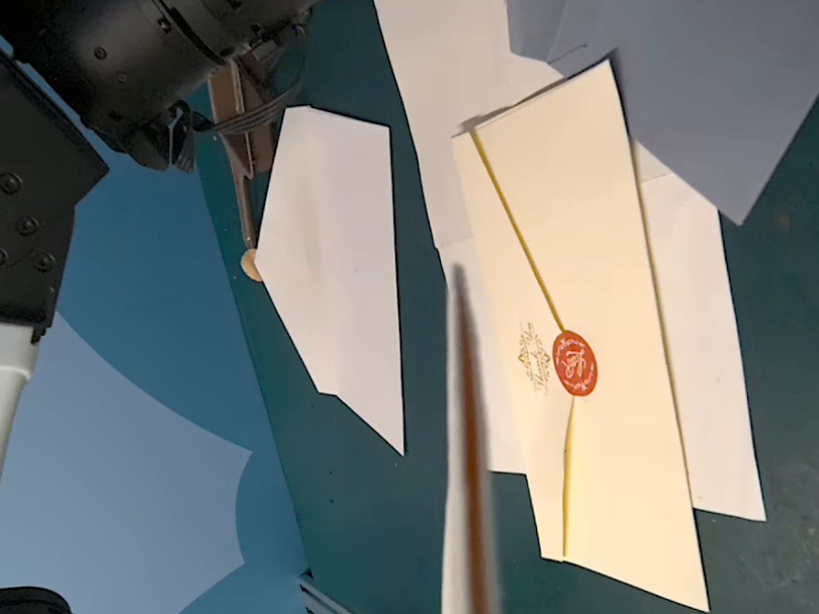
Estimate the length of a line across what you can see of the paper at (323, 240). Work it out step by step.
True size ~ 21.1 cm
Endpoints: (317, 109), (332, 394)
Size in the image = sqrt((332 - 317)**2 + (394 - 109)**2) = 285 px
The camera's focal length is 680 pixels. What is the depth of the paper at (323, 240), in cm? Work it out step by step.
Depth = focal length * true size / size in the image = 680 * 21.1 / 285 = 50.3 cm
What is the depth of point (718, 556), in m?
0.28
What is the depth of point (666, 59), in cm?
24.2
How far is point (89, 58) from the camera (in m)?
0.22
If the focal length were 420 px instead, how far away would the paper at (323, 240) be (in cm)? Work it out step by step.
Depth = focal length * true size / size in the image = 420 * 21.1 / 285 = 31.1 cm
